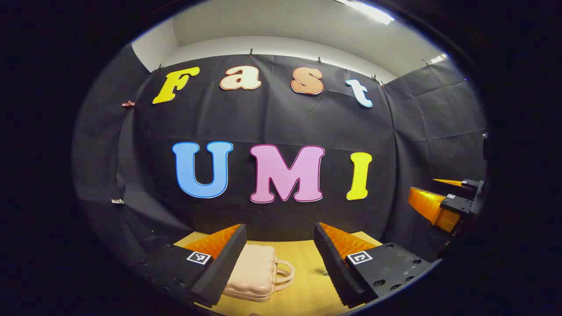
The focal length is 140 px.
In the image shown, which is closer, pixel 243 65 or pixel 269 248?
pixel 269 248

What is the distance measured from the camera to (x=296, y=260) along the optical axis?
47.3 cm

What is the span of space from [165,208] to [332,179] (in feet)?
3.20

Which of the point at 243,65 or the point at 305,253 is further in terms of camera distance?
the point at 243,65

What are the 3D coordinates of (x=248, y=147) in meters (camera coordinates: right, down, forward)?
(-0.150, -0.071, 0.647)

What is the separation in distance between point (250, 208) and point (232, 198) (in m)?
0.10

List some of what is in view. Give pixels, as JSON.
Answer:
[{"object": "small square black-and-white marker tag", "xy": [360, 257]}]

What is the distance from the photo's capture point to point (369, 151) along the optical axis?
696mm

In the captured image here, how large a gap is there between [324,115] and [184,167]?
796mm

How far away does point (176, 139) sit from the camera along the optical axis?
596mm

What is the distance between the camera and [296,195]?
65.4 cm

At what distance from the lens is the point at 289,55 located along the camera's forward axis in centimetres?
76.5

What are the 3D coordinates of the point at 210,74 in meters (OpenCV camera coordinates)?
(-0.436, -0.611, 0.635)

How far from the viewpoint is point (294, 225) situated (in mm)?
656

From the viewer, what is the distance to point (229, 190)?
63.4 cm

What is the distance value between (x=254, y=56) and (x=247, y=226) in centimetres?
119.0

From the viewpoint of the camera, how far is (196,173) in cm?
60.9

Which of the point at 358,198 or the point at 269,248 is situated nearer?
the point at 269,248
